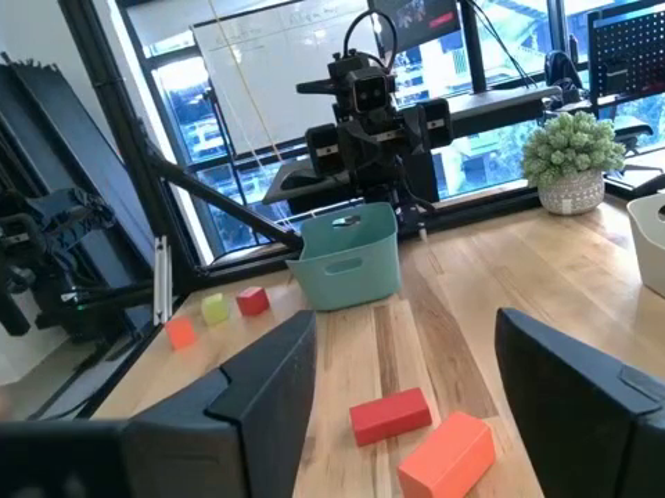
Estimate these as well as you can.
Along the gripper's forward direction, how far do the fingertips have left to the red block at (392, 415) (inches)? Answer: Estimated 7.0 inches.
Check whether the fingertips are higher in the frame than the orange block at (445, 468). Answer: Yes.
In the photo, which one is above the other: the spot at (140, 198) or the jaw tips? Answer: The spot at (140, 198) appears above the jaw tips in the photo.
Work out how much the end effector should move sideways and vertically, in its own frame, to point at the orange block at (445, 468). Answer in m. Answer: Move 0.034 metres right and 0.161 metres down.
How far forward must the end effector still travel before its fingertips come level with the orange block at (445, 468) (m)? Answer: Around 0.109 metres to go.
